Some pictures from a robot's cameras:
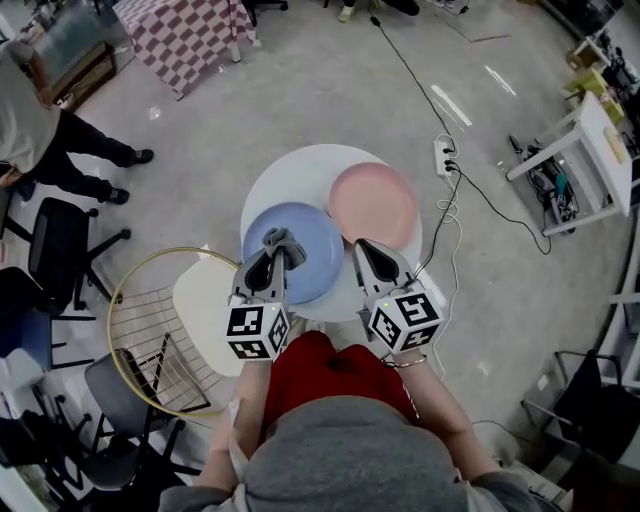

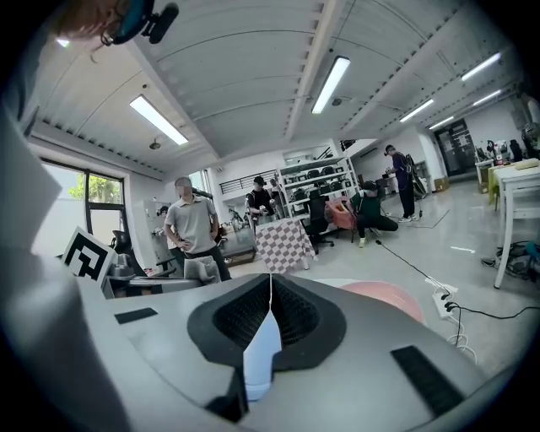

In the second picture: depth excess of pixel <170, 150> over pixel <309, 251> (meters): 0.63
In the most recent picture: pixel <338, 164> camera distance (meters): 3.17
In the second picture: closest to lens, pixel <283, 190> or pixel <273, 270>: pixel <273, 270>
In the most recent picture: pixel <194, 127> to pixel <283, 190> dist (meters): 2.07
